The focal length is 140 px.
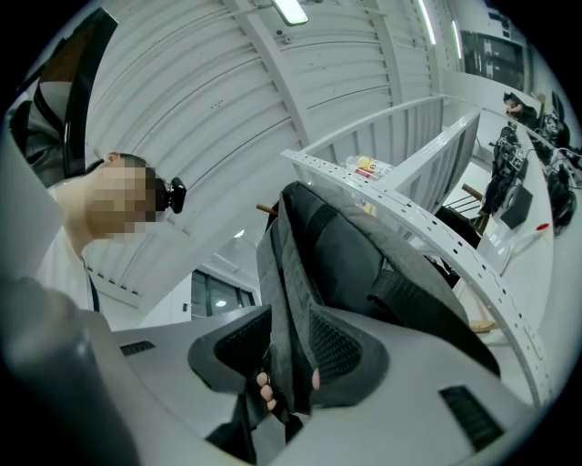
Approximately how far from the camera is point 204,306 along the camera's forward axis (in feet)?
10.045

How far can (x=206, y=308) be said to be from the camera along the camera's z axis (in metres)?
3.076

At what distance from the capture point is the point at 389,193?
0.234 metres

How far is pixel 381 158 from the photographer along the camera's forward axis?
69.6cm

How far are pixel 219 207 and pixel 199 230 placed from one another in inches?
15.40

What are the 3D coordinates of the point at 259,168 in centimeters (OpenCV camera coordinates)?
(-34.9, -68.4, 137.0)

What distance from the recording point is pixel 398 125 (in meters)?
0.575

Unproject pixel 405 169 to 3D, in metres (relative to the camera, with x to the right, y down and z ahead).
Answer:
(0.264, -0.148, 0.252)

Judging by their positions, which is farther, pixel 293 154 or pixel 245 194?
pixel 245 194

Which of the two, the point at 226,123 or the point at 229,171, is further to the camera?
the point at 229,171

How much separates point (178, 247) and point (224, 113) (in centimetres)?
153.8

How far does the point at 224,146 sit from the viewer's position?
1.101 m

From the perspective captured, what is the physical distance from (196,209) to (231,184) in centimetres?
48.1

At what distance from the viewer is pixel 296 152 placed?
526 millimetres

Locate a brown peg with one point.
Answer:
(264, 209)

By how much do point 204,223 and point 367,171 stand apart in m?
1.659

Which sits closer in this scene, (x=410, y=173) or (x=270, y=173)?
(x=410, y=173)

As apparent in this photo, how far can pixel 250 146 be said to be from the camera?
3.915ft
